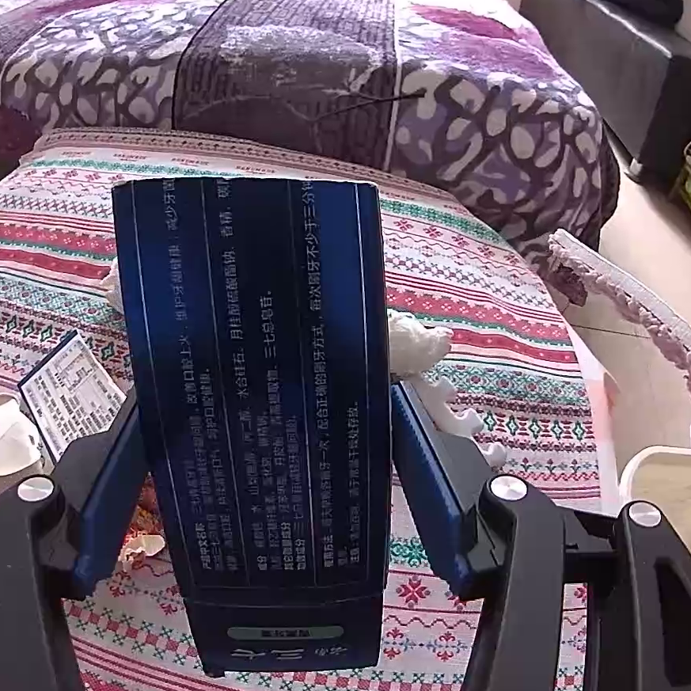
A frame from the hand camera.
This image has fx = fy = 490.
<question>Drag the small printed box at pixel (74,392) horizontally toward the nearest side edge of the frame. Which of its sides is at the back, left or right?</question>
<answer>right</answer>
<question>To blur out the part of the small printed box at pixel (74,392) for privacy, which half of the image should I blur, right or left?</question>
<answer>left</answer>
